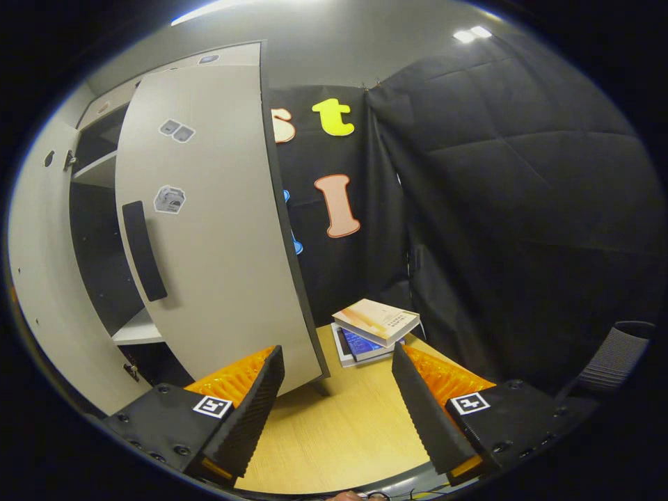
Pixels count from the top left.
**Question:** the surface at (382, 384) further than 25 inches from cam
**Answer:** No

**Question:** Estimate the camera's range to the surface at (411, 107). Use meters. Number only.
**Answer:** 0.750

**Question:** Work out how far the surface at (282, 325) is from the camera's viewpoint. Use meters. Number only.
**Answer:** 0.351

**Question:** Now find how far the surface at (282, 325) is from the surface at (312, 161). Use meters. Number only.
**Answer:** 0.786

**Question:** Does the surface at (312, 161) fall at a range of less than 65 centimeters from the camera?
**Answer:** No

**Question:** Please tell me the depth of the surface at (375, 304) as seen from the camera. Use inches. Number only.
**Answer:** 28.5

